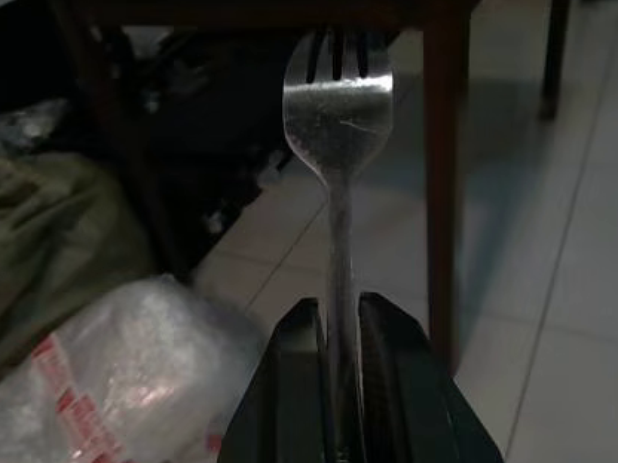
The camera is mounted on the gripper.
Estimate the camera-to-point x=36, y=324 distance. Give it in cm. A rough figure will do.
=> 86 centimetres.
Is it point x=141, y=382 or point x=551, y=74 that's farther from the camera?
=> Point x=551, y=74.
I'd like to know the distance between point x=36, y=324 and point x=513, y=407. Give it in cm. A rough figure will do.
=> 73 centimetres.
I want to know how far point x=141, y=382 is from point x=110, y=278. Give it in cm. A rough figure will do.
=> 22 centimetres.
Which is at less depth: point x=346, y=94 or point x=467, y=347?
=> Point x=346, y=94.
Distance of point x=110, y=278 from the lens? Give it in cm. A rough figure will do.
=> 96 centimetres.
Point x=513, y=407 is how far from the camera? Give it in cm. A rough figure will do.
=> 95 centimetres.
